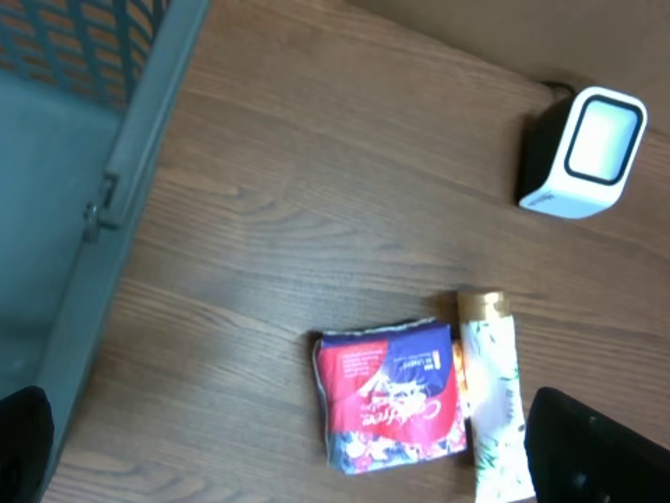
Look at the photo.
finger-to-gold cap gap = 39.8 centimeters
